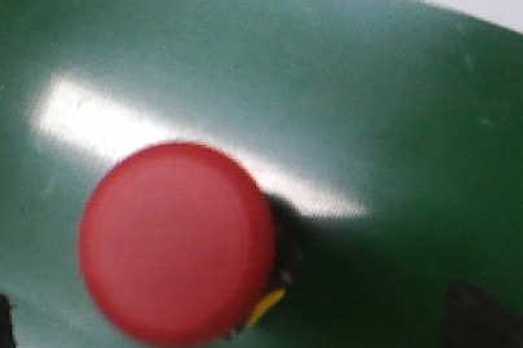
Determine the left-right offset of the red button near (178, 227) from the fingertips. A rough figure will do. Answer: 1 cm left.
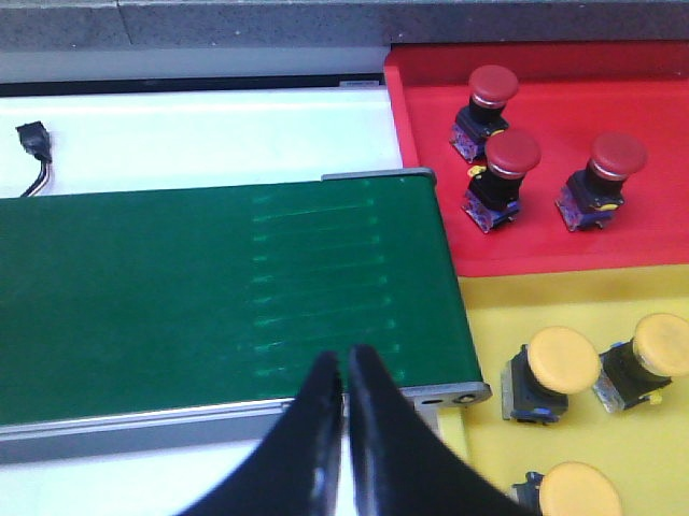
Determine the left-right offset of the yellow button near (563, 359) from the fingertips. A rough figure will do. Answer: 11 cm right.
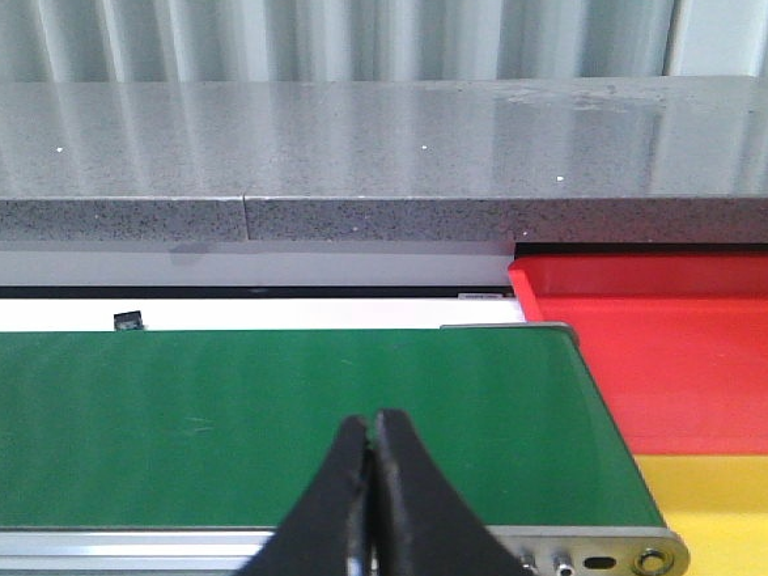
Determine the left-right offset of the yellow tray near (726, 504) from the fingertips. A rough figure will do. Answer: 18 cm right.
